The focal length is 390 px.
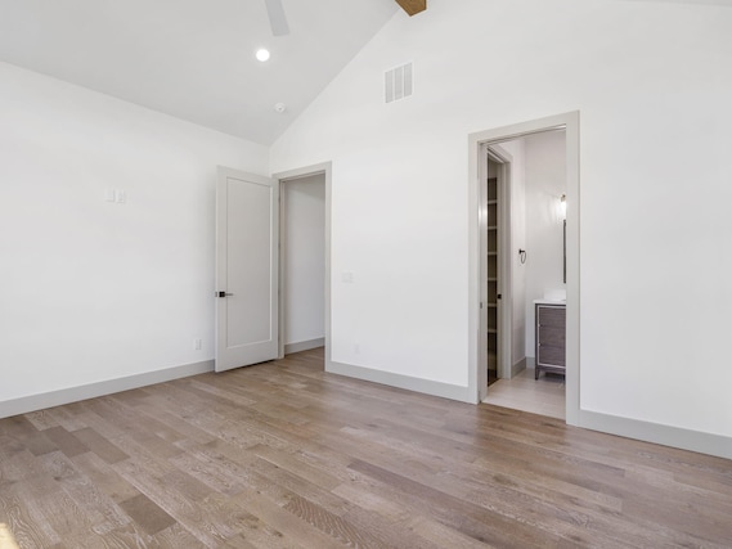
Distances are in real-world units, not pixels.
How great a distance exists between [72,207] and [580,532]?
14.7 feet

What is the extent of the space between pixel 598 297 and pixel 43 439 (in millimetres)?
4168

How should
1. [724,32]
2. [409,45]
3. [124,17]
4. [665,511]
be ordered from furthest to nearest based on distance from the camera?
[409,45] > [124,17] > [724,32] > [665,511]

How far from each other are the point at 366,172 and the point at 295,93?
137 cm

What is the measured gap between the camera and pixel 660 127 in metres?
2.62

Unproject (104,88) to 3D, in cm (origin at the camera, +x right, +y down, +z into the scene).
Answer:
(-250, -179, 376)

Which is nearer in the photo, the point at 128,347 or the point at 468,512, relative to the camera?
the point at 468,512

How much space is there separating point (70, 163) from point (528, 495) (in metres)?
4.45

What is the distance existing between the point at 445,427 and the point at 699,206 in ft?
7.49

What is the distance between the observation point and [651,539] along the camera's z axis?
1711 mm

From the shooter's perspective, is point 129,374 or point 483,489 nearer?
point 483,489

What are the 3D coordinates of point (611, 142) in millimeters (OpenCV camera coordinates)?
(1782, -961, 2799)

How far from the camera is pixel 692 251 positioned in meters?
2.52

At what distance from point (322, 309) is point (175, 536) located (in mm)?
4513

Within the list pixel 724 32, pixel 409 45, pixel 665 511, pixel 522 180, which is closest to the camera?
pixel 665 511

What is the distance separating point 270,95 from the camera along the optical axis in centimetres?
451

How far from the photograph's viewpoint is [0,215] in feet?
10.6

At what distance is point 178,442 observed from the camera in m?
2.74

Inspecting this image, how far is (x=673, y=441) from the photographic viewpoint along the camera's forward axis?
2.58 meters

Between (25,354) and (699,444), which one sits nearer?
(699,444)

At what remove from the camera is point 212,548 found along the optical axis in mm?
1692

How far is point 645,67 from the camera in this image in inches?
105

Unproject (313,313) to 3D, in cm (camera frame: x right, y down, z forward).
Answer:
(-81, 60, 604)
